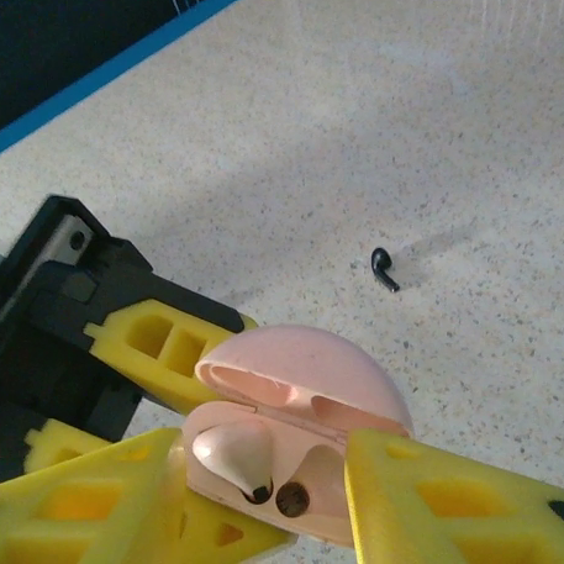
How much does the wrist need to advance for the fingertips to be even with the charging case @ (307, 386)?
The charging case @ (307, 386): 0.006 m.
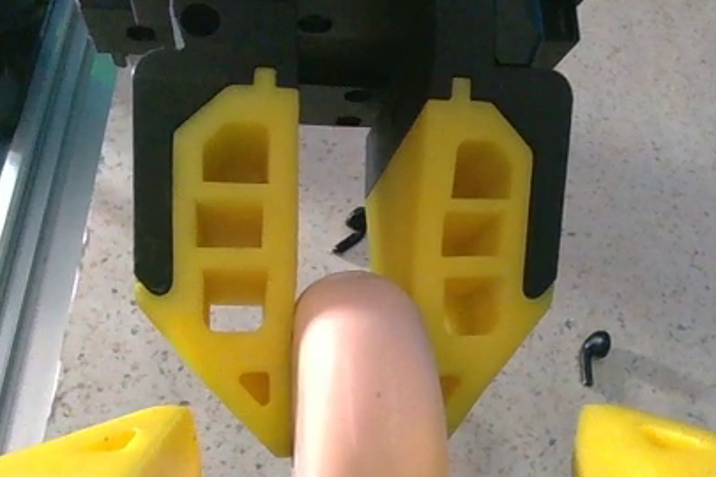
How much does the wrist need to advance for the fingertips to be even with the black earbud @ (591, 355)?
The black earbud @ (591, 355): 0.241 m.
